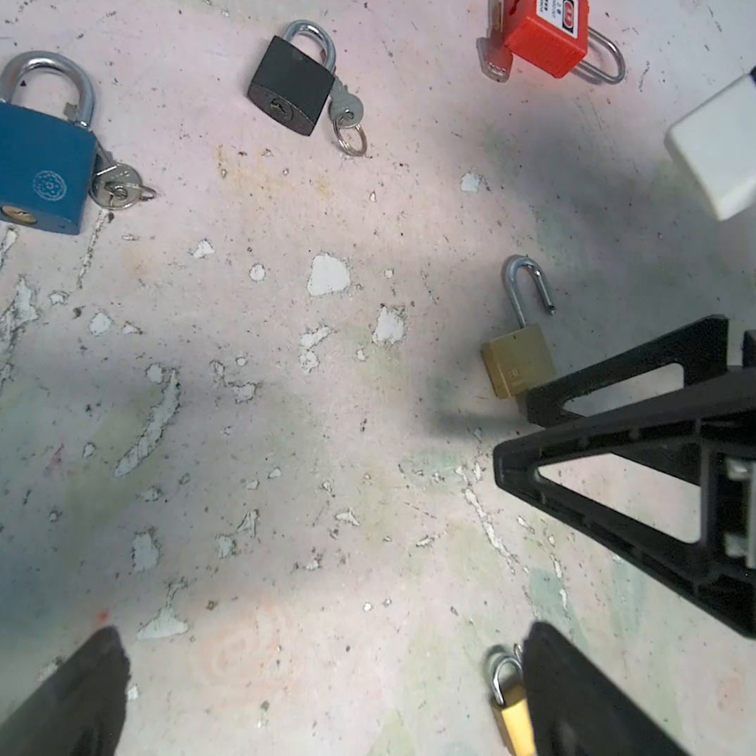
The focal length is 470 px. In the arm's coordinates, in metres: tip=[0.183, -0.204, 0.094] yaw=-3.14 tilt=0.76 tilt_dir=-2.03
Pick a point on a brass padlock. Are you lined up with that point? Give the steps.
Brass padlock: at (517, 357)
Going straight down, the gripper lands at: (221, 569)
Offset right in the image ≈ 0.136 m
Offset up in the image ≈ 0.083 m
Image right, in the arm's axes = (cos(yaw), sin(yaw)) = (cos(-3.14), sin(-3.14)) = (-1.000, -0.002)
Image up, in the arm's axes = (-sin(yaw), cos(yaw)) = (0.002, -1.000)
Move = offset right × image right + offset up × image up = 0.136 × (-1.000, -0.002) + 0.083 × (0.002, -1.000) = (-0.136, -0.083) m
Goal = tip + move = (0.183, -0.204) + (-0.136, -0.083) = (0.047, -0.287) m
Length of the move = √((-0.136)² + (-0.083)²) = 0.159 m
Lined up (within 0.02 m)? 0.159 ≥ 0.02, so no
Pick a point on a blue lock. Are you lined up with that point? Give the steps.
Blue lock: at (26, 172)
Going straight down, the gripper lands at: (221, 569)
Offset right in the image ≈ -0.074 m
Offset up in the image ≈ 0.125 m
Image right, in the arm's axes = (cos(yaw), sin(yaw)) = (cos(-3.14), sin(-3.14)) = (-1.000, -0.002)
Image up, in the arm's axes = (-sin(yaw), cos(yaw)) = (0.002, -1.000)
Move = offset right × image right + offset up × image up = -0.074 × (-1.000, -0.002) + 0.125 × (0.002, -1.000) = (0.074, -0.125) m
Goal = tip + move = (0.183, -0.204) + (0.074, -0.125) = (0.257, -0.329) m
Length of the move = √(0.074² + (-0.125)²) = 0.145 m
Lined up (within 0.02 m)? 0.145 ≥ 0.02, so no
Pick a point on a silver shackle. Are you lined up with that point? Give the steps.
Silver shackle: at (26, 62)
Going straight down, the gripper lands at: (221, 569)
Offset right in the image ≈ -0.080 m
Offset up in the image ≈ 0.172 m
Image right, in the arm's axes = (cos(yaw), sin(yaw)) = (cos(-3.14), sin(-3.14)) = (-1.000, -0.002)
Image up, in the arm's axes = (-sin(yaw), cos(yaw)) = (0.002, -1.000)
Move = offset right × image right + offset up × image up = -0.080 × (-1.000, -0.002) + 0.172 × (0.002, -1.000) = (0.080, -0.172) m
Goal = tip + move = (0.183, -0.204) + (0.080, -0.172) = (0.263, -0.376) m
Length of the move = √(0.080² + (-0.172)²) = 0.190 m
Lined up (within 0.02 m)? 0.190 ≥ 0.02, so no
